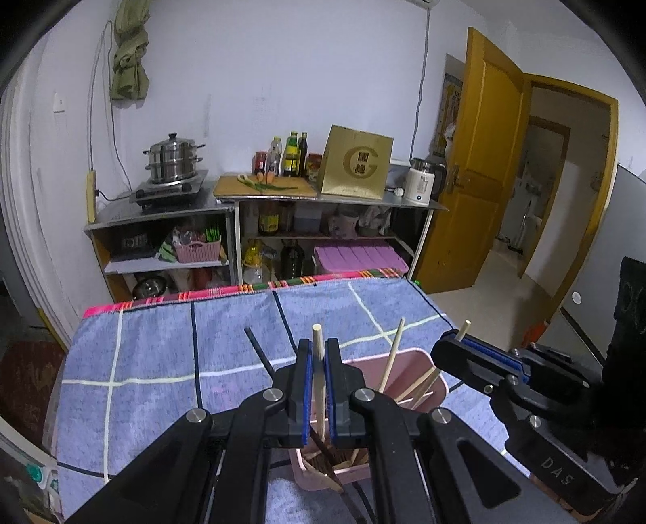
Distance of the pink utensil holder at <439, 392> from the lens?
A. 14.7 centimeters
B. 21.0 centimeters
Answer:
B
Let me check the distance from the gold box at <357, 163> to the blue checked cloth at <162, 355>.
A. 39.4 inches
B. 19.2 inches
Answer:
A
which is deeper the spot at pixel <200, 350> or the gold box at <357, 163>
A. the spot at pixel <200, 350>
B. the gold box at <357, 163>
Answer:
B
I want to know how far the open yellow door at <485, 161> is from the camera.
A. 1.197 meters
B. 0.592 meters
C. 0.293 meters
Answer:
A
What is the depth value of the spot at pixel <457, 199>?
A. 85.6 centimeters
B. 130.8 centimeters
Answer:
B
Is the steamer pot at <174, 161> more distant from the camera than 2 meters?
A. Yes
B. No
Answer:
B
